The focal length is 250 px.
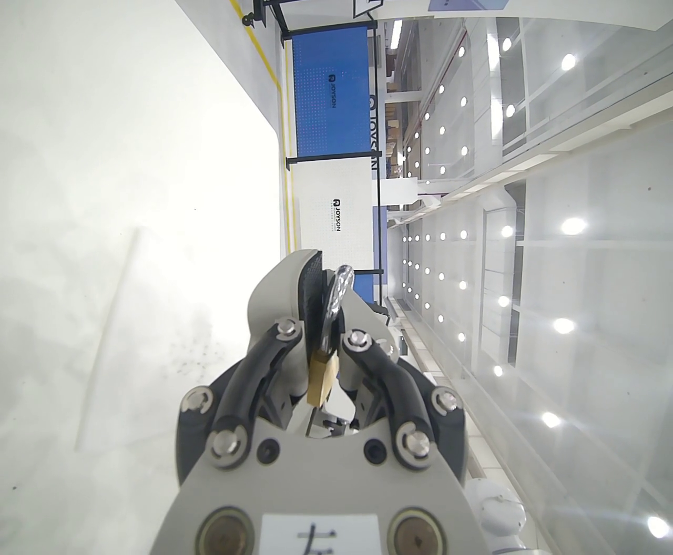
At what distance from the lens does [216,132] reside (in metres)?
0.363

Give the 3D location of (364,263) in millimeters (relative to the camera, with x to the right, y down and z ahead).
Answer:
(477, -193, 3197)

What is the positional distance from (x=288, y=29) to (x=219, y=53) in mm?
1956

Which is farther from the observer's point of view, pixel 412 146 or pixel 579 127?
pixel 412 146

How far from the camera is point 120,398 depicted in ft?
0.713

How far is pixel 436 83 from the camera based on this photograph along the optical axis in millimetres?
5809

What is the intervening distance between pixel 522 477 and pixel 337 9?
7229 mm

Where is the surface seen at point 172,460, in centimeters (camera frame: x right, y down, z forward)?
(-18.4, 21.8, 28.5)

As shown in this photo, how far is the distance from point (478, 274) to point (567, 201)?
212.6cm

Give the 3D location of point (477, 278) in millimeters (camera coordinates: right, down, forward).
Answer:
(3155, 2, 5194)

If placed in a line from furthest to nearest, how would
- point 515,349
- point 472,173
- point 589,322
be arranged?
point 472,173 > point 515,349 > point 589,322

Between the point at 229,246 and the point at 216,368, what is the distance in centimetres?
19.4

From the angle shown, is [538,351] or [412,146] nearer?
[538,351]

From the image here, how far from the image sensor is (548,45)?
3156mm

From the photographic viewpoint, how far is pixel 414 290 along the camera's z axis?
753.7 cm

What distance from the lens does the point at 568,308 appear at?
3306 millimetres

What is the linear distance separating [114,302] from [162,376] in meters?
0.104

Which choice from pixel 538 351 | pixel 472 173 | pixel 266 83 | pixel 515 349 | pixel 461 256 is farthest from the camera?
pixel 461 256

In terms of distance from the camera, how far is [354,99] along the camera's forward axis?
2909 millimetres

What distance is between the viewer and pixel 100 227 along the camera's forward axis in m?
0.197

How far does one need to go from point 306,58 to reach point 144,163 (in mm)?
3646

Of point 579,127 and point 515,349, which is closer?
point 579,127

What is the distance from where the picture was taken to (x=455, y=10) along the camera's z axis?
2.355 m
